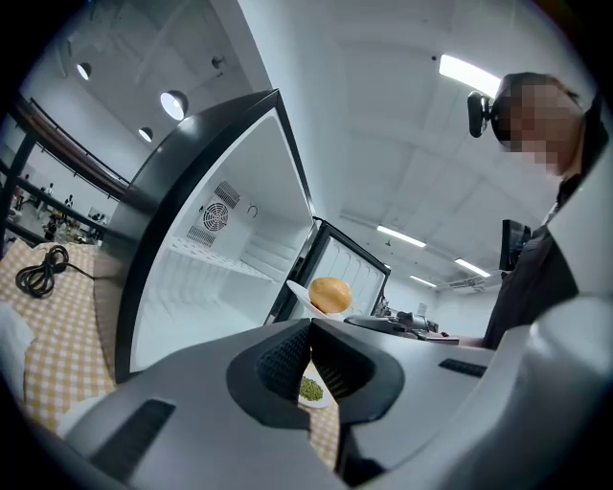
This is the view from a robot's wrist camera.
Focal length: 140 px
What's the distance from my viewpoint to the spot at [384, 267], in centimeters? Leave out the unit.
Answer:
62.3
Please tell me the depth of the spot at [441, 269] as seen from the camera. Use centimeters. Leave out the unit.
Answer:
458.2
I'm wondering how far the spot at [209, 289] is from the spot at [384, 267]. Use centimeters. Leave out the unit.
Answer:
72.5
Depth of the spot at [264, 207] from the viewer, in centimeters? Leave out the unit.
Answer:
49.7
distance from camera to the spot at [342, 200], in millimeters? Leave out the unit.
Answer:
4087
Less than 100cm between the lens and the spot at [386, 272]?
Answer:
Yes.
